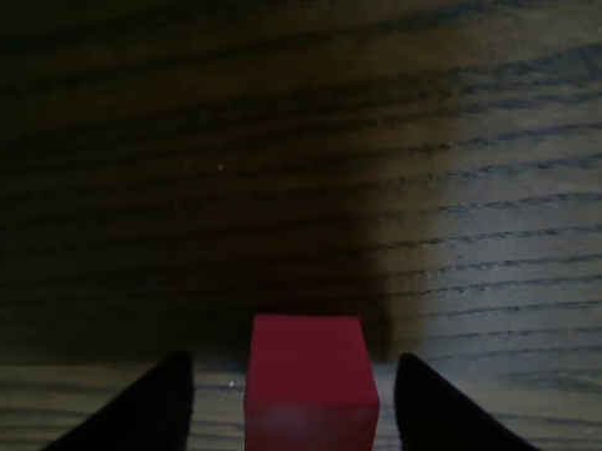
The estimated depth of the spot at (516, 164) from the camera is 8.4 centimetres.
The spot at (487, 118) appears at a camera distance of 8.0 centimetres.
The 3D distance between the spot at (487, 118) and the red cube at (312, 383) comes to 6.1 centimetres.
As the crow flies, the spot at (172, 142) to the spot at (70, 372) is 7.0 centimetres.
